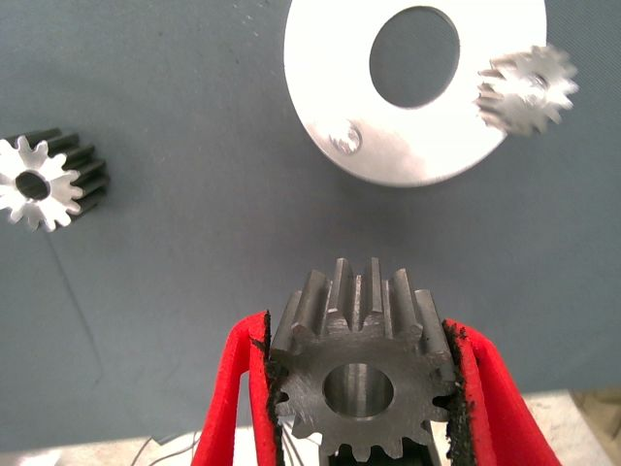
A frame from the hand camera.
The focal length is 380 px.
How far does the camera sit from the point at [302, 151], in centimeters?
About 22.1cm.
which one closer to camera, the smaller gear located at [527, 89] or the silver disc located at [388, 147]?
The smaller gear is closer to the camera.
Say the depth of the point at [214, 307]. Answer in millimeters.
Roughly 266mm.
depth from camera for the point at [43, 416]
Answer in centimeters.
Maybe 30.4cm.
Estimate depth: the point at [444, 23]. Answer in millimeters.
Maybe 195mm.
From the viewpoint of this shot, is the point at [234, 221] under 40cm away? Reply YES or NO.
YES
